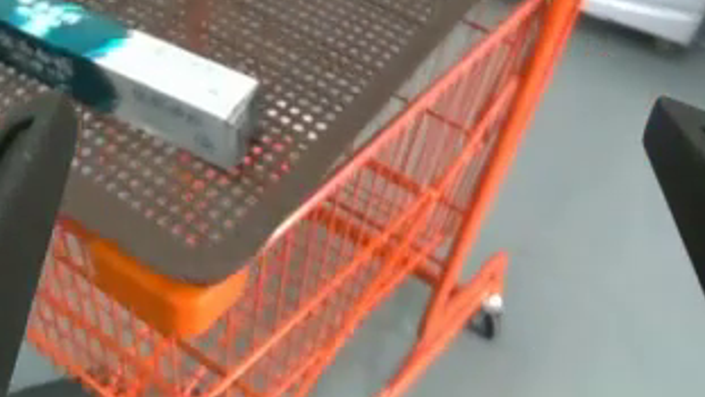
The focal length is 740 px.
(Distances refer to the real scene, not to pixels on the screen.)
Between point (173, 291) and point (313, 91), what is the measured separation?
17.7 centimetres

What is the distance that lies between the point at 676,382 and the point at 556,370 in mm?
213

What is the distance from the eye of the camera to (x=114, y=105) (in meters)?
0.480

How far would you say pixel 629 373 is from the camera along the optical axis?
137.1cm

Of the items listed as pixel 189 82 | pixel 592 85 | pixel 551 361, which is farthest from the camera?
pixel 592 85

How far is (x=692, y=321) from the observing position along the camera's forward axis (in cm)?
144.0

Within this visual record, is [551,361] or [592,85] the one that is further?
[592,85]

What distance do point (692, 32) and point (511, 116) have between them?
1.319m

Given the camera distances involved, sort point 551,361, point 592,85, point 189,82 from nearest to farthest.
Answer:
point 189,82
point 551,361
point 592,85

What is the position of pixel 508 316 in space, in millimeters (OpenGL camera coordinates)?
(286, -215, -1413)

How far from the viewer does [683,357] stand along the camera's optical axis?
139.6 cm

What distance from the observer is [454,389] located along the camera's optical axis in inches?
51.82

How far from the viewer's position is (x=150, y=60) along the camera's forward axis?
457mm

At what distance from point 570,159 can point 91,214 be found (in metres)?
1.447

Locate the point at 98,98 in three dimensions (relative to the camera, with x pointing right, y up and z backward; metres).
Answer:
(-0.170, 0.067, -0.484)

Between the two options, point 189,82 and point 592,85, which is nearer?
point 189,82

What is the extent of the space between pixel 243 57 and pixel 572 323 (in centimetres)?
105.8

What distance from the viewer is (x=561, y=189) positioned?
1617 millimetres

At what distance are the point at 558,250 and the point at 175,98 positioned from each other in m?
1.200

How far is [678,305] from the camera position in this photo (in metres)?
1.465

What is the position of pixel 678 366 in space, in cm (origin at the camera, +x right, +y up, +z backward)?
(58.1, -29.7, -138.6)

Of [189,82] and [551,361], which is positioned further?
[551,361]

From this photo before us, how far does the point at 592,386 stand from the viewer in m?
1.346
